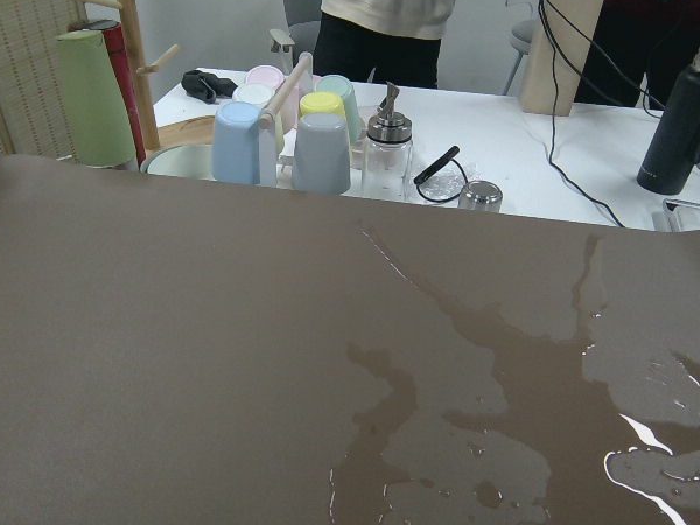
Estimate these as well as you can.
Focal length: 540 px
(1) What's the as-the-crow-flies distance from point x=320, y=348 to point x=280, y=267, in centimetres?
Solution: About 10.7 centimetres
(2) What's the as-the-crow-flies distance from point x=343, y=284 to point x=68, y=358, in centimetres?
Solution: About 22.5 centimetres
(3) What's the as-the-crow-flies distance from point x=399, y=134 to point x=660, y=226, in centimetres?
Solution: About 43.0 centimetres
